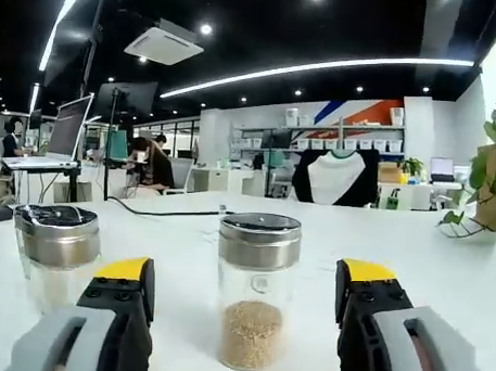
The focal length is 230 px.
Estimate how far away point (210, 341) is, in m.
0.152
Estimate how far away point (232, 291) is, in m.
0.125
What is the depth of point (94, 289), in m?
0.058
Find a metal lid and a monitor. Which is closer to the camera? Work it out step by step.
Metal lid: pixel (255, 241), depth ≈ 12.2 cm
Monitor: pixel (72, 113), depth ≈ 67.6 cm
Depths: 12.2 < 67.6
Closer to the camera: metal lid
